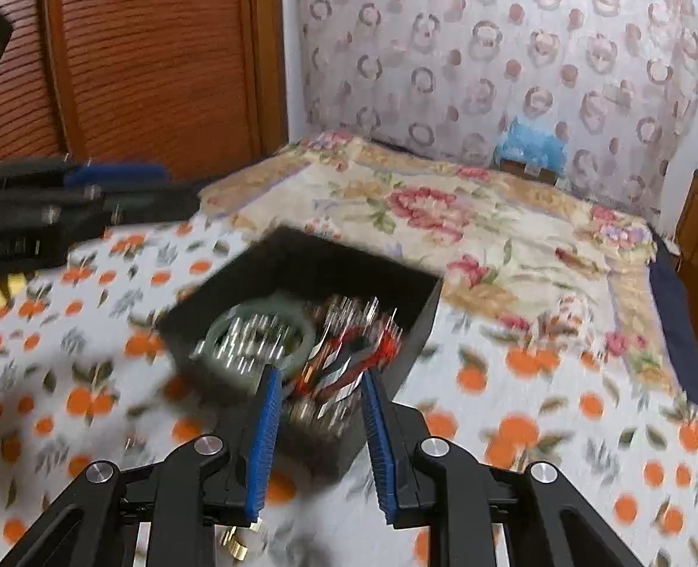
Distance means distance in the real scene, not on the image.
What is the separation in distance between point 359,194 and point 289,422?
39.67 inches

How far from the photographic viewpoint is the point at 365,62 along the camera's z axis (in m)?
1.81

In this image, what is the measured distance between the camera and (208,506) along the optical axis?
61 millimetres

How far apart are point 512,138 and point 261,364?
1.92m

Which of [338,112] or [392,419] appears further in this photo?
[338,112]

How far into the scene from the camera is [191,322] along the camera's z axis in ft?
0.70

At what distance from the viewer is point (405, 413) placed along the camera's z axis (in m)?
0.10

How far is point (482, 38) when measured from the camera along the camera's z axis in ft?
4.81

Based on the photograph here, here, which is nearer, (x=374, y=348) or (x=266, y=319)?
(x=374, y=348)

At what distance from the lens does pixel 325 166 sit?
120.9 cm

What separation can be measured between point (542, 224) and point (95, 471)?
3.810 ft

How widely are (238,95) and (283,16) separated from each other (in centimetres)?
112.3

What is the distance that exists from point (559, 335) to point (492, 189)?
0.76 m

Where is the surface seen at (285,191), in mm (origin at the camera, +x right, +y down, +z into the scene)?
(-184, -268, 1025)

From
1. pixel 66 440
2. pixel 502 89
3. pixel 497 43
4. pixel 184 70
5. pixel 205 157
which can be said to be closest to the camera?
pixel 66 440

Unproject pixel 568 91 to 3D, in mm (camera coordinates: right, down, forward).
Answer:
(1146, -975, 1416)

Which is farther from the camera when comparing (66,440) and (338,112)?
(338,112)

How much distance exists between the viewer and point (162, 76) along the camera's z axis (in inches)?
32.14

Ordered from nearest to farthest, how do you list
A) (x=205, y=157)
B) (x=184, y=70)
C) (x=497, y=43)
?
(x=184, y=70) → (x=205, y=157) → (x=497, y=43)

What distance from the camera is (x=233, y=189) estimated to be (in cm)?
96.8

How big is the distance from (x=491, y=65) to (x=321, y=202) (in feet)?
4.33

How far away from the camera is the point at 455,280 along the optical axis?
29.72 inches

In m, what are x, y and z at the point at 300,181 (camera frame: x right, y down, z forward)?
(-0.149, -0.321, 1.097)
